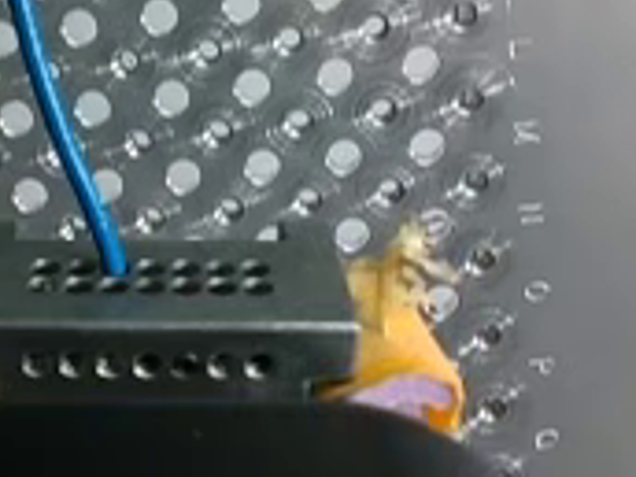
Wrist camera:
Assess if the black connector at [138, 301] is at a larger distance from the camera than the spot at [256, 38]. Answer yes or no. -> no
